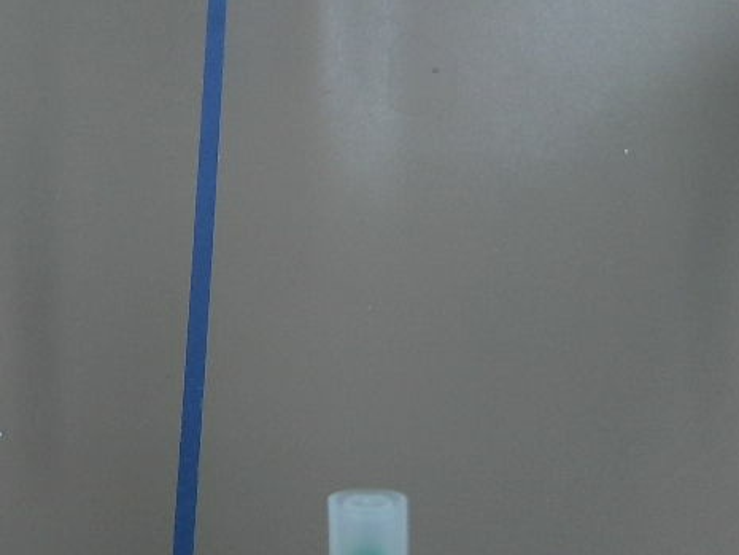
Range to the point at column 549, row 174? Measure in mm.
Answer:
~411 millimeters
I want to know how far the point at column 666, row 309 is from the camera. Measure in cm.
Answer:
~41.0 centimeters
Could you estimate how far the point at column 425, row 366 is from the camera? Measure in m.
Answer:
~0.386 meters
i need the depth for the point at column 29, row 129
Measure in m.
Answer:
~0.373 meters
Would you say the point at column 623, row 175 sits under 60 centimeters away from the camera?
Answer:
Yes
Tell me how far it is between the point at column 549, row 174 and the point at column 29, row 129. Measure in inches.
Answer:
~10.9 inches
